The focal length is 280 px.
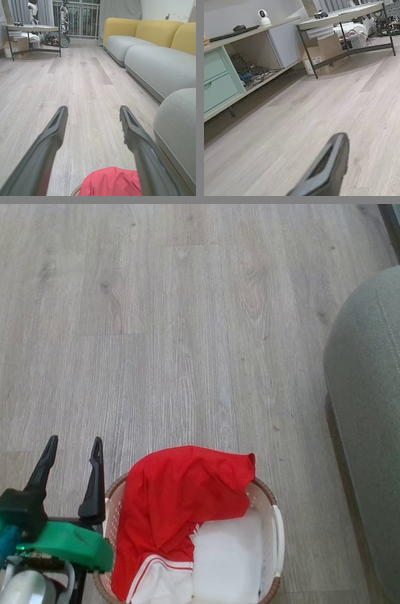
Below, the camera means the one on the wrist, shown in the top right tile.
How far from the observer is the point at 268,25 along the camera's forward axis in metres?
2.475

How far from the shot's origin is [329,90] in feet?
6.866

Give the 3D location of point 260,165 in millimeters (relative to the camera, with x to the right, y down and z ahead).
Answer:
(-172, 308, 1417)

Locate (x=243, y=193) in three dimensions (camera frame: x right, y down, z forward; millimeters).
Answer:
(-215, 376, 1248)

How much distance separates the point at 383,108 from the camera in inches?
57.19

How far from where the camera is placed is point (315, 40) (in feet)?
8.205

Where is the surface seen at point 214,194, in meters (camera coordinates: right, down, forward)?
(-0.340, 0.399, 1.344)

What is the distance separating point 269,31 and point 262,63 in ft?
0.933

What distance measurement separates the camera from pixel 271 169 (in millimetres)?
1332

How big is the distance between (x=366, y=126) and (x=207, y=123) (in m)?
1.413

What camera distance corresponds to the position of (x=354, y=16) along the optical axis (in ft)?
7.042

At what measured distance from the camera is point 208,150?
1859 mm

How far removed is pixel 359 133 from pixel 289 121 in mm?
571

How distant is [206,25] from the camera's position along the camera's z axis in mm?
2390

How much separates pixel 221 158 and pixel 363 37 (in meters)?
2.045

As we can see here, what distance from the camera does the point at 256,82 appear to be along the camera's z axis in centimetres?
225.2
